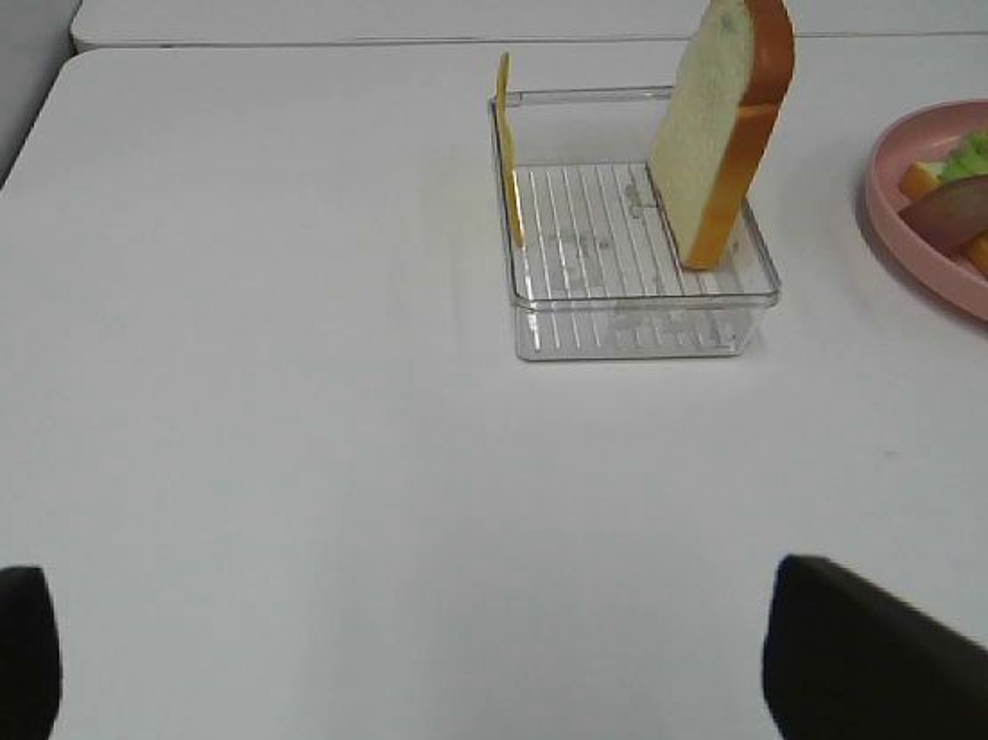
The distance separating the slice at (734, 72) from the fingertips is 16.3 inches.
